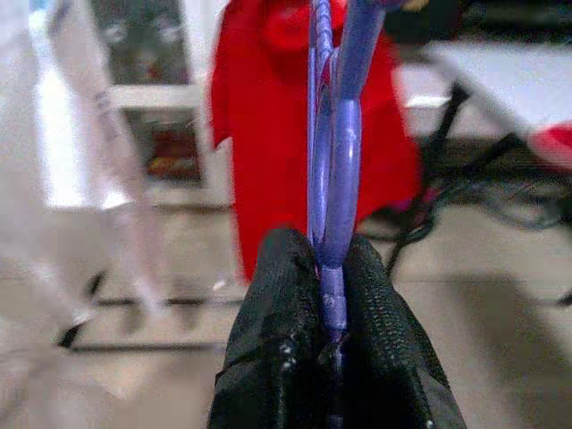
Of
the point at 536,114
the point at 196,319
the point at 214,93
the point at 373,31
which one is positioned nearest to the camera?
the point at 373,31

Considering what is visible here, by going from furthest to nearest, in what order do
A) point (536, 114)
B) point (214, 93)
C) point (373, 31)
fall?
point (214, 93) → point (536, 114) → point (373, 31)

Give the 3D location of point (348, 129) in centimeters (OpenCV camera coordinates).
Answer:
(1.1, -1.4, 6.4)

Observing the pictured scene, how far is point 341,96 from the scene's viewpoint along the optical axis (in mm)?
65

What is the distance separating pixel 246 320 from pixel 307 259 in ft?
0.058

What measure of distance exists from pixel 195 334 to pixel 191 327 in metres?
0.023

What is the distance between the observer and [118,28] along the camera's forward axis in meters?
0.951

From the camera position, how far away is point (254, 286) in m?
0.072

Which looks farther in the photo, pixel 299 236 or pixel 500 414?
pixel 500 414

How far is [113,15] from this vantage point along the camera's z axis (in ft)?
3.051

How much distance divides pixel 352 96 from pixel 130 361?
3.168 feet

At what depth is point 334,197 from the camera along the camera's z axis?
67 mm

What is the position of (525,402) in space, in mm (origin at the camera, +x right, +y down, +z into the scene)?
(547, 441, 832)

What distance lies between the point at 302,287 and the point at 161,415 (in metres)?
0.893

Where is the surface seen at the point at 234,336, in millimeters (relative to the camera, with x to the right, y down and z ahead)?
(-9, 22, 64)

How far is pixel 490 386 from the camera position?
0.852 meters

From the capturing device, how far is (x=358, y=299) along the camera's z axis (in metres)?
0.068

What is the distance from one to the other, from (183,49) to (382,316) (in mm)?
1099

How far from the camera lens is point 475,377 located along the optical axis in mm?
864

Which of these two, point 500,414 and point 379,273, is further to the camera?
point 500,414

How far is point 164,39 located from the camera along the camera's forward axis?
990 millimetres

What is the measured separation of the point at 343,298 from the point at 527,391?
1034mm

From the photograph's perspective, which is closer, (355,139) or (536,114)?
(355,139)
